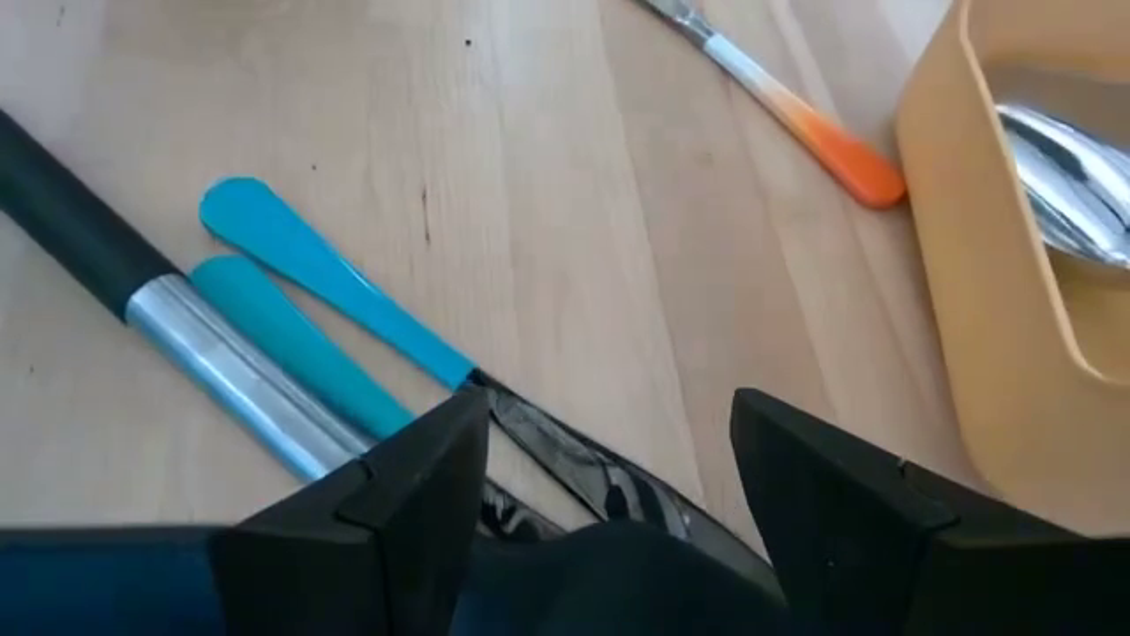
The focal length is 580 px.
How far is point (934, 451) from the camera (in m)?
0.174
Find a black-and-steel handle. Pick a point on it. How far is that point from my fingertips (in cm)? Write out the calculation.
Where the fingertips would meet: at (619, 411), depth ≈ 10.9 cm
Black-and-steel handle: at (106, 248), depth ≈ 15.0 cm
Forward = object depth − fingertip depth = 15.0 − 10.9 = 4.1 cm
Right of the fingertips ≈ -13.2 cm
Down from the fingertips ≈ -3.6 cm
Straight-line distance = √(forward² + right² + down²) = √(4.1² + (-13.2)² + (-3.6)²) = 14.3 cm
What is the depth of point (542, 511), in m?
0.151
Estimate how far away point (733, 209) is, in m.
0.205
